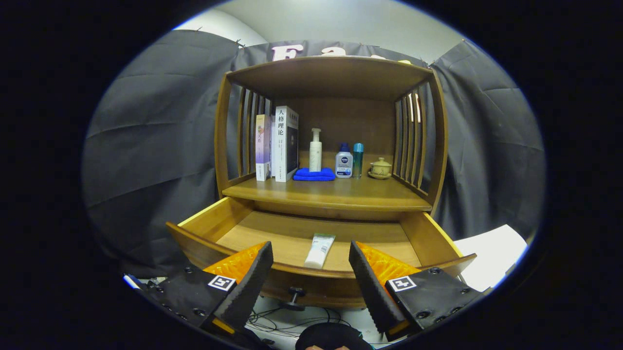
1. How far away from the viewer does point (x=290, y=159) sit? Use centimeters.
52.3 centimeters.
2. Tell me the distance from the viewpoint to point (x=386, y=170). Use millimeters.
527 millimeters.
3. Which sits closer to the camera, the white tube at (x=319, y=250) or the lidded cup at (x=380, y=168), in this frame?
The white tube.
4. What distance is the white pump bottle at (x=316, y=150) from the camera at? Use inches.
21.7 inches.
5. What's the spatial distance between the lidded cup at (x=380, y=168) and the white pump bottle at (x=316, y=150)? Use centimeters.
23.8 centimeters.
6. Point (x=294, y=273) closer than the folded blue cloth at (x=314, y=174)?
Yes.
